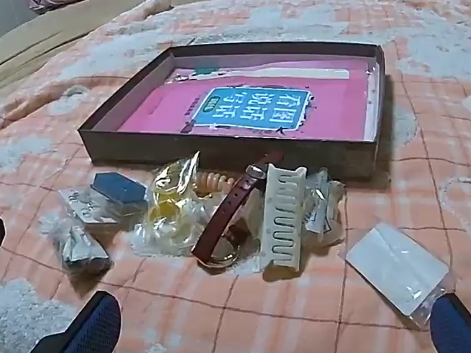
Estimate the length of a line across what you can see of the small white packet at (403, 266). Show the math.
Real size ≈ 4.2 cm
Edge pixels: (381, 296), (420, 245)
Size in pixels = √((420 - 381)² + (296 - 245)²) = 64 px
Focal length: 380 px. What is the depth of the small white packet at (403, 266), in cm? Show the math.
Depth = focal length · real size / size in pixels = 380 · 4.2 / 64 = 24.9 cm
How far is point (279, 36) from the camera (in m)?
0.614
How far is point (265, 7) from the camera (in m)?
0.773
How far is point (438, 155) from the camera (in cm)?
33.0
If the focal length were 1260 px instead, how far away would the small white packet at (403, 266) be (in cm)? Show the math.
Depth = focal length · real size / size in pixels = 1260 · 4.2 / 64 = 82.7 cm
